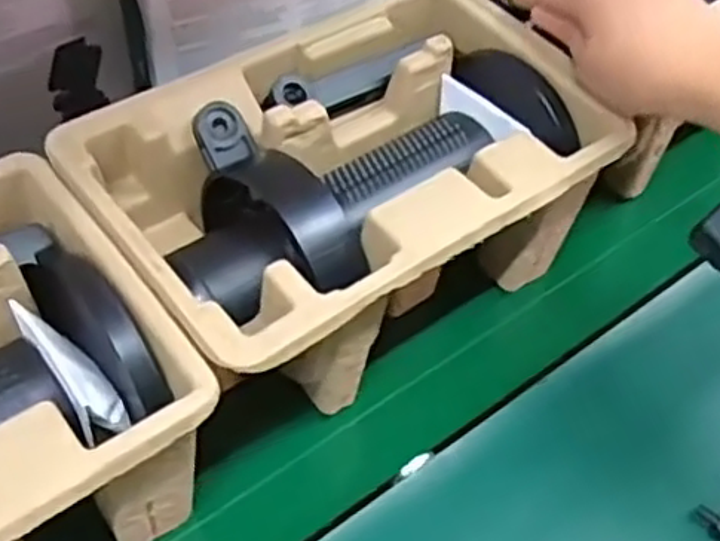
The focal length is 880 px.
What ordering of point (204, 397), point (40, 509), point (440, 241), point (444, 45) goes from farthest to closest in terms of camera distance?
point (444, 45), point (440, 241), point (204, 397), point (40, 509)

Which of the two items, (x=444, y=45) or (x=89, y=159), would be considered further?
(x=444, y=45)

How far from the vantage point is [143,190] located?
15.66 inches

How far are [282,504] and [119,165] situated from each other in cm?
19.6

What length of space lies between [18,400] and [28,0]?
0.195 m

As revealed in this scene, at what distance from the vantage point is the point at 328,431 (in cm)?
42.0

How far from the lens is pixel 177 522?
0.375 meters

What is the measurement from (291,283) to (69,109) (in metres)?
0.201

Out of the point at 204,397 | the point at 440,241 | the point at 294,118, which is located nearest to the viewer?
the point at 204,397

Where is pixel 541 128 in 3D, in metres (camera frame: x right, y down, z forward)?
(0.086, -0.067, 0.416)

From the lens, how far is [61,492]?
0.275 meters

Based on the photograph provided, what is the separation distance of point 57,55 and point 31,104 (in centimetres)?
2.9

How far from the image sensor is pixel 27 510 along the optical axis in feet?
0.888

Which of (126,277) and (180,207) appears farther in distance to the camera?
(180,207)

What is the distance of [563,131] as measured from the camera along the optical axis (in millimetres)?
420

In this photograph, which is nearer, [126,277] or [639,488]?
[126,277]

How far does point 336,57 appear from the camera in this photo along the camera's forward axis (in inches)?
17.30

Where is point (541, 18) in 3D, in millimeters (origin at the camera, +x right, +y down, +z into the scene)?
(92, -128, 446)

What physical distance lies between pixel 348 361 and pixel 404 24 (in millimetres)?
184

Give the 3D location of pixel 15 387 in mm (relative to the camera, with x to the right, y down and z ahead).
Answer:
(-127, 43, 327)

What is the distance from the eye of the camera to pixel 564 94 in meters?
0.426

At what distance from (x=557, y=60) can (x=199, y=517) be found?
0.903 ft

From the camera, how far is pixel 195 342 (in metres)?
0.313
